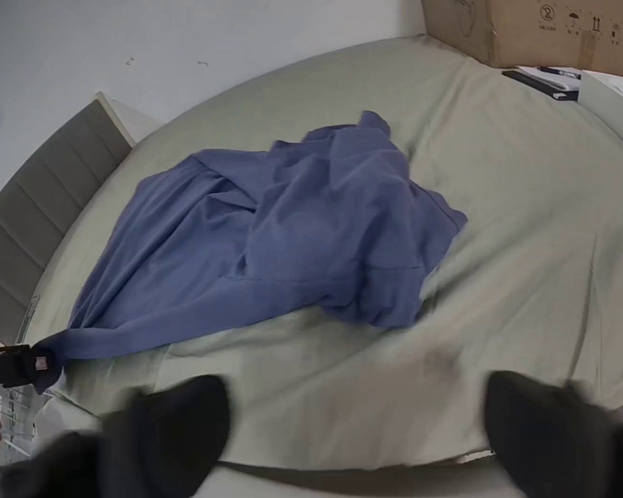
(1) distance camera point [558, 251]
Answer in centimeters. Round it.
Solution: Approx. 15 cm
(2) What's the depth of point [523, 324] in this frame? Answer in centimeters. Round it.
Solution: Approx. 13 cm
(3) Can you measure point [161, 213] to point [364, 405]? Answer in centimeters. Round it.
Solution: Approx. 38 cm
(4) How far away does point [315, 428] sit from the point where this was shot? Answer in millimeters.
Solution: Approx. 144 mm
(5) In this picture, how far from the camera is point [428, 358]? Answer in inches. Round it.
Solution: Approx. 6 in
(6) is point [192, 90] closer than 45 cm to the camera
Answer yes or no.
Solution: No
